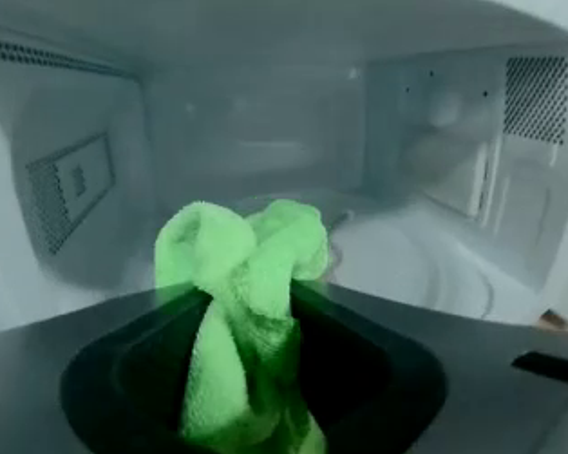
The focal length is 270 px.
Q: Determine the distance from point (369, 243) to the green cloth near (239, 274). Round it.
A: It comes to 21 centimetres.
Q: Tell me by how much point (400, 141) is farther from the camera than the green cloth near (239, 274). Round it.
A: About 20 centimetres.
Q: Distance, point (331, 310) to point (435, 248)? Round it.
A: That's roughly 22 centimetres.
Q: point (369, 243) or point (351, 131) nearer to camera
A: That's point (369, 243).
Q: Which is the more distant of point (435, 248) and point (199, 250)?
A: Point (435, 248) is farther.
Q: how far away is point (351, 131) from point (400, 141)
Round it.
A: Roughly 8 centimetres in a straight line.
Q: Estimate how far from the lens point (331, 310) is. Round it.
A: Depth: 8 centimetres.
